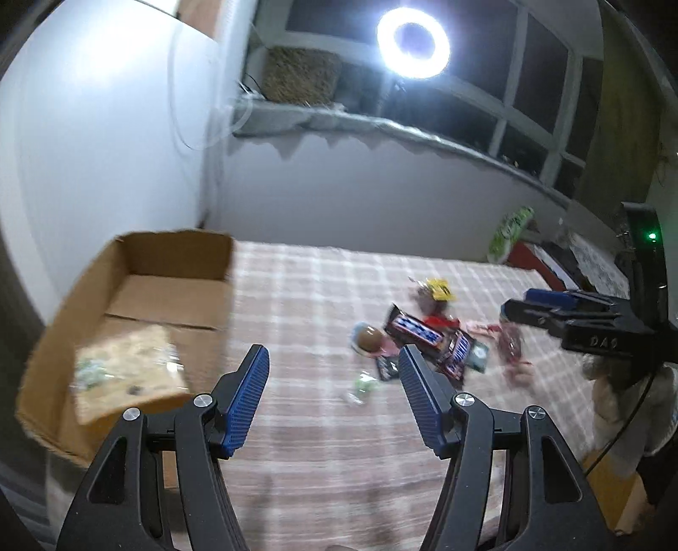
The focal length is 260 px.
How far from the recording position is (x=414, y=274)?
0.389 metres

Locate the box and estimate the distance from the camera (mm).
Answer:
(178, 243), 264 mm

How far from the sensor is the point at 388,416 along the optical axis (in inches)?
7.93

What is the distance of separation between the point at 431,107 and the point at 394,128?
0.906 m

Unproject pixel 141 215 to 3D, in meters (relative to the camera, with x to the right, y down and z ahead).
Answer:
(-0.313, -0.108, 0.329)

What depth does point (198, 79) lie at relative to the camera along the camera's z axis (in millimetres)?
389

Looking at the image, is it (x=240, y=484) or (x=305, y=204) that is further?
(x=305, y=204)

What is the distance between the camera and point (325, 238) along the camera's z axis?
85.2cm

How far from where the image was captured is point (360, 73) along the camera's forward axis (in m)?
1.049

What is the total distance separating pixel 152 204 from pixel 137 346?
0.320 metres

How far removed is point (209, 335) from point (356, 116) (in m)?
0.694

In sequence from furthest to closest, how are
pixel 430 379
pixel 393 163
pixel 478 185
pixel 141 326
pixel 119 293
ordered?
pixel 478 185 → pixel 393 163 → pixel 119 293 → pixel 141 326 → pixel 430 379

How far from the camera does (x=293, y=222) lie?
2.640ft

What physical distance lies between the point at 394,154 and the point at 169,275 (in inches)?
27.14

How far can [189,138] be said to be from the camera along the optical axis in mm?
456

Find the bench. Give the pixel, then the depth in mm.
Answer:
(322, 457), 164 mm

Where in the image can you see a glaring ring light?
(412, 42)

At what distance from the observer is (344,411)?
200mm

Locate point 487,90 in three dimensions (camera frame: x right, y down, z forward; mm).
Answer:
(1009, -1252, 1135)

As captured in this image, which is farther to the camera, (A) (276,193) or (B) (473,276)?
(A) (276,193)
